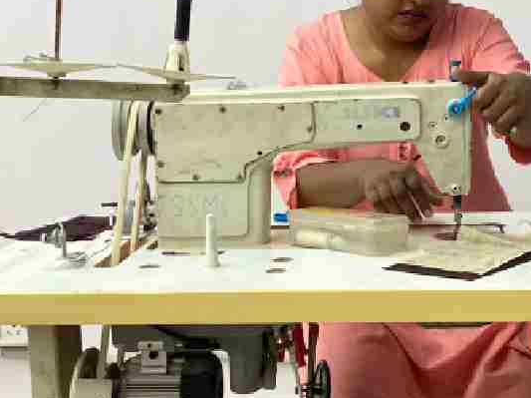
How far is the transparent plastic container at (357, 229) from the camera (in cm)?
178.0
